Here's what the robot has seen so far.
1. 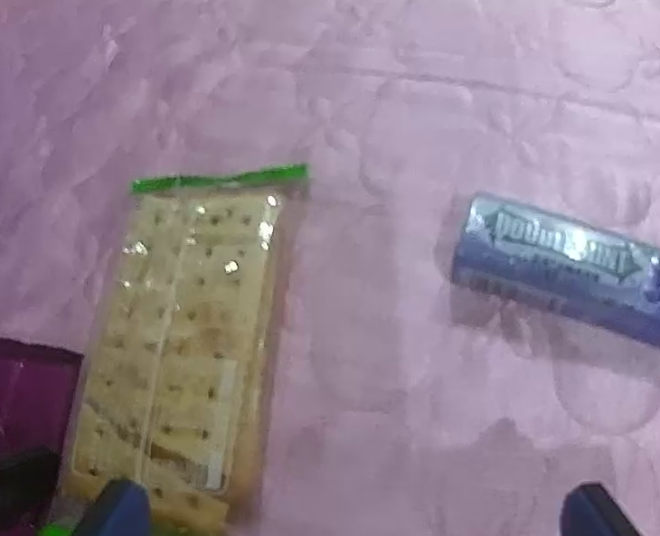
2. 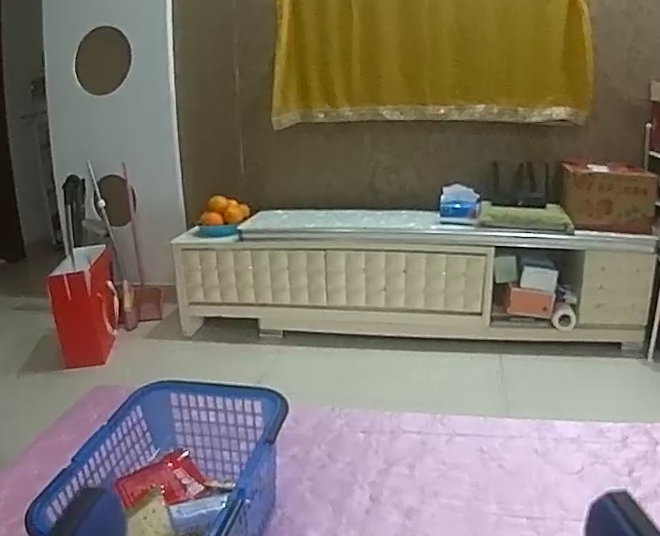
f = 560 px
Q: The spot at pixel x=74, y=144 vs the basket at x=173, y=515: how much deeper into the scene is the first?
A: I'd say 1795 millimetres.
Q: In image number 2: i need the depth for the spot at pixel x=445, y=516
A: About 525 millimetres from the camera.
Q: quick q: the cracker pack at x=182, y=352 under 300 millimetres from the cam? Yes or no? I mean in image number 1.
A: yes
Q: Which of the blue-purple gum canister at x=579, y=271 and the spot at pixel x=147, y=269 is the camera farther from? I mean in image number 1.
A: The spot at pixel x=147, y=269.
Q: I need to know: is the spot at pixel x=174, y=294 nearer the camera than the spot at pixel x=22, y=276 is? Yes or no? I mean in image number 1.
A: yes
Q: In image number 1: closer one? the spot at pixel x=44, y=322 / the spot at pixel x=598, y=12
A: Looks like the spot at pixel x=44, y=322.
